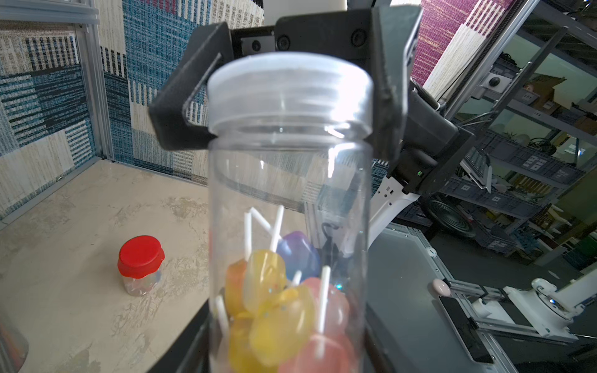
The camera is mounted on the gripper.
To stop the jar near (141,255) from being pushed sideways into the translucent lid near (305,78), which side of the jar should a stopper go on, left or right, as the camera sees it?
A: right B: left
A
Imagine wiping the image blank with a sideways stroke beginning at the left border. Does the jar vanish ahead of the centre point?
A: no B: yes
B
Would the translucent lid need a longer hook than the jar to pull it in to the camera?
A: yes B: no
B
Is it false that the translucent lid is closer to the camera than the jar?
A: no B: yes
A
